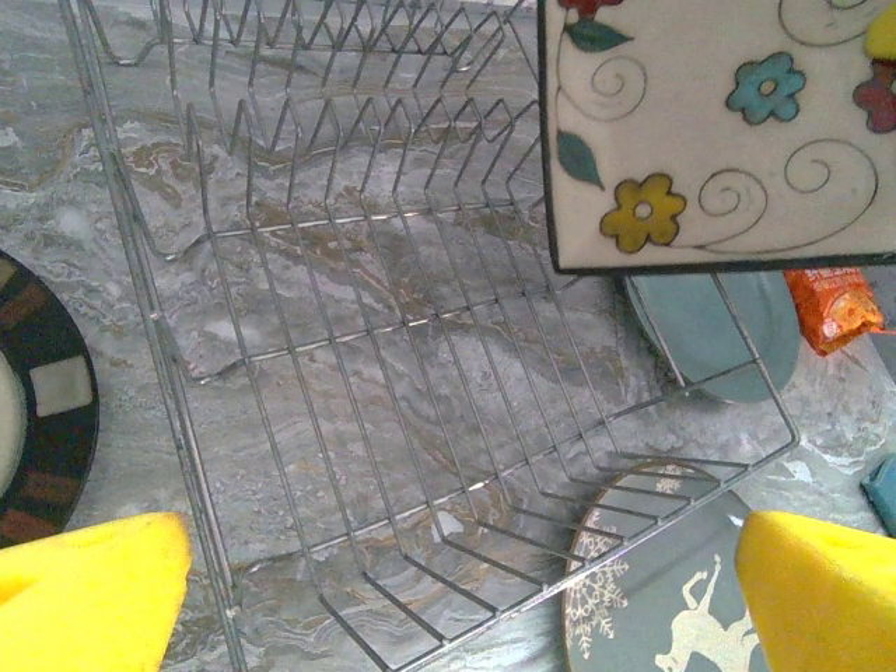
To reach the square flowered plate near (720, 132) from the image centre, should the gripper move towards or away from the image's right edge? Answer in JSON. -> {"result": "towards"}
After turning this image 90 degrees to the right, is the square flowered plate near (720, 132) in the top or bottom half? Answer in JSON. -> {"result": "bottom"}
